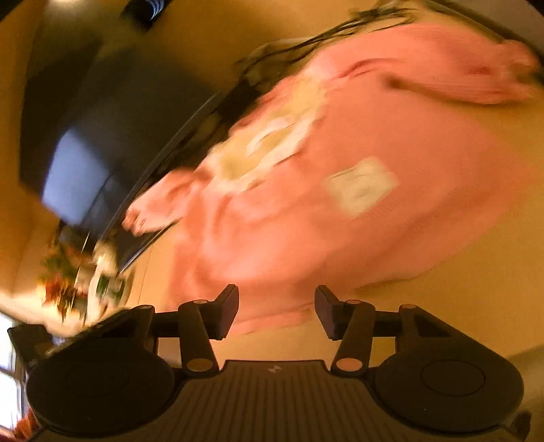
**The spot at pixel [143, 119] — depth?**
37.4 cm

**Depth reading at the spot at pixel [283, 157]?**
28.3 cm

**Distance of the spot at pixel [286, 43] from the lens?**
41.1 cm

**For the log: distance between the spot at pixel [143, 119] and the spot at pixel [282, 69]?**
29.5 cm

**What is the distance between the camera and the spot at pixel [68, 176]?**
49.1 cm

